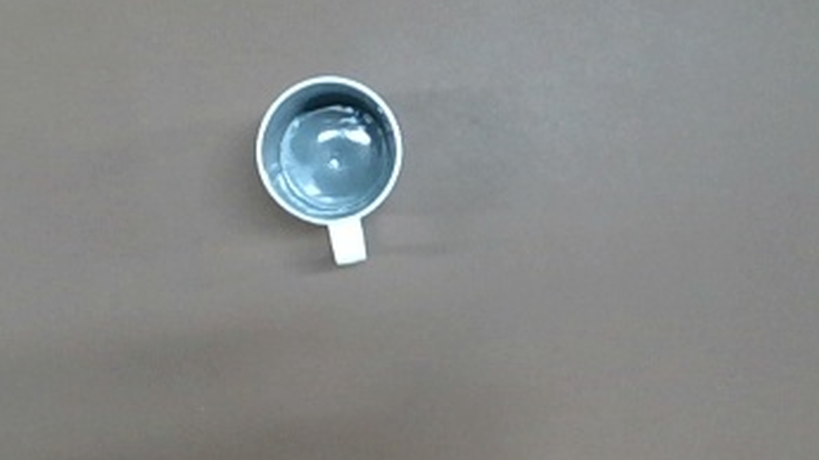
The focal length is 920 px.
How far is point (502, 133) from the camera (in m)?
0.611
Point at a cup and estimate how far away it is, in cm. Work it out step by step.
Pixel: (331, 136)
Edges: (302, 219), (355, 82)
Span in the image = √((355 − 302)² + (219 − 82)²) = 147 px
Real span ≈ 8.7 cm
Depth = focal length × real span / span in the image = 920 × 8.7 / 147 = 54.4 cm
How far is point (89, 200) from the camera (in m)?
0.615
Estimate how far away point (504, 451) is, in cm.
63.1
